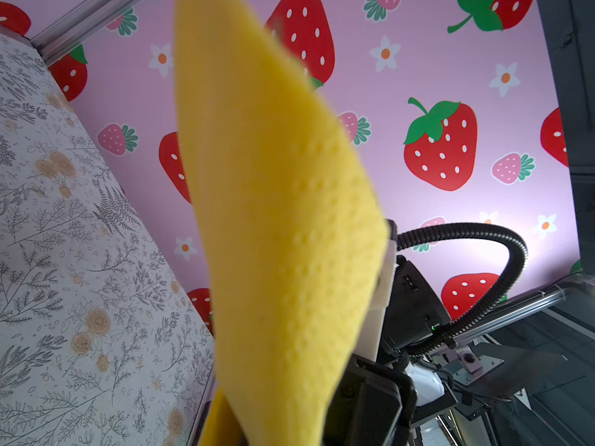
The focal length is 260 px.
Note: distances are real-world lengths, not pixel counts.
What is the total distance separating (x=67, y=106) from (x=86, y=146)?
0.268 ft

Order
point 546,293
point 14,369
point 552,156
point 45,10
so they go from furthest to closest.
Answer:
point 546,293 > point 552,156 > point 45,10 > point 14,369

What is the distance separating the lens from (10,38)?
0.448 meters

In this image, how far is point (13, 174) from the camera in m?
0.341

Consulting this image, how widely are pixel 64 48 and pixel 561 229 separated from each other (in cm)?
120.5

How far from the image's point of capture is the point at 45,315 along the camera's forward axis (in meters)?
0.296

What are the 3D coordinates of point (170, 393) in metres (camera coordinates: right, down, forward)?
(-0.223, 0.278, 0.428)

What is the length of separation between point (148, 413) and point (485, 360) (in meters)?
0.812

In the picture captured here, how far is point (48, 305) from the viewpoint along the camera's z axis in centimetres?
30.5

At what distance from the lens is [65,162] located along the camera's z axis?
1.440ft

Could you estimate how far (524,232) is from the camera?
0.688 metres

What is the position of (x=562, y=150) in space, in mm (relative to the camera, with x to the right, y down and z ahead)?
(594, -151, 649)

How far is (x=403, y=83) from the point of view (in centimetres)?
60.4

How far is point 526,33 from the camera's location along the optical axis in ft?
1.957

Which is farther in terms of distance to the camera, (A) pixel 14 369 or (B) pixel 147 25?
(B) pixel 147 25

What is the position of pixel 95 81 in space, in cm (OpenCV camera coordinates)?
(-45.2, -29.5, 57.4)

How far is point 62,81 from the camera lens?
57.0 centimetres

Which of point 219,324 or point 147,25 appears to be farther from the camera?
point 147,25

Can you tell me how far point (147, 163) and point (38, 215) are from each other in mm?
290

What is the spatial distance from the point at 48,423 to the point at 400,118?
29.15 inches

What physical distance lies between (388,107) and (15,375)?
2.367 ft

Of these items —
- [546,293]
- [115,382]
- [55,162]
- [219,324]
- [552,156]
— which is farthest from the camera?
[546,293]

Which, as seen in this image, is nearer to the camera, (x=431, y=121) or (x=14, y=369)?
(x=14, y=369)
